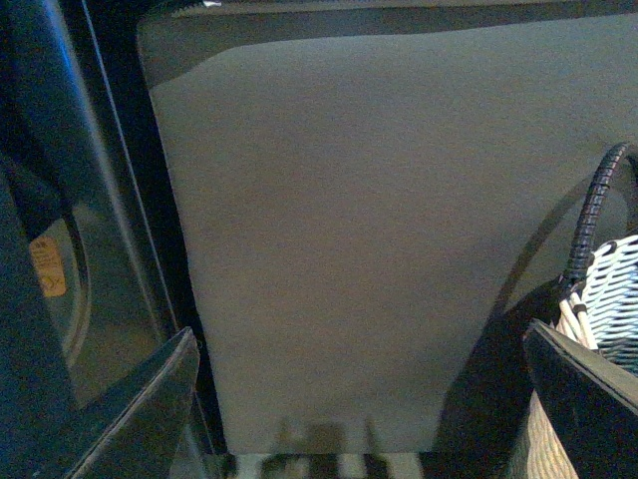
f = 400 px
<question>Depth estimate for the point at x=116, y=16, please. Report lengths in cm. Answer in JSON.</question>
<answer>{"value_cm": 27.4}</answer>
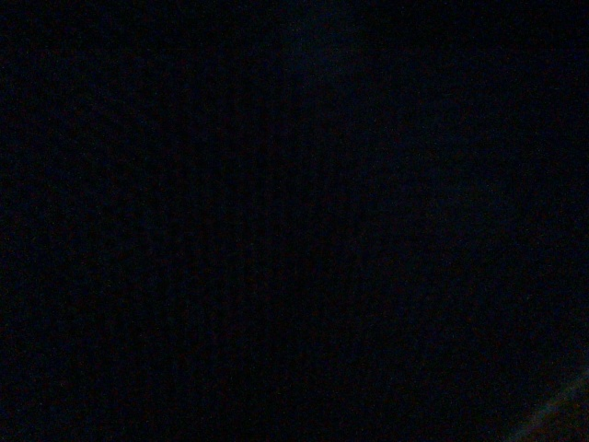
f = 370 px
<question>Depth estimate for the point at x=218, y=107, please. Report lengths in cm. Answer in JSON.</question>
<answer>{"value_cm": 5.6}</answer>
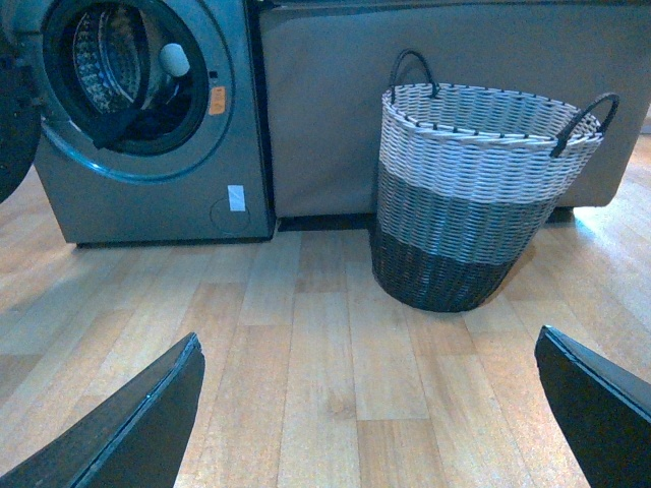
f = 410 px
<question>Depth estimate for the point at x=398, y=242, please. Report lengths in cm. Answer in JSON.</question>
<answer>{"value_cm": 88.2}</answer>
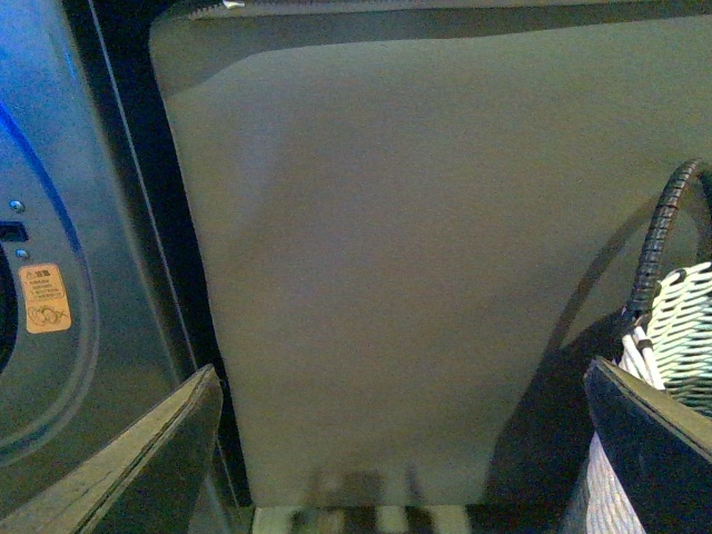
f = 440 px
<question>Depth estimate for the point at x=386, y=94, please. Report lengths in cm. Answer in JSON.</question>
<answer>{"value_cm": 27.7}</answer>
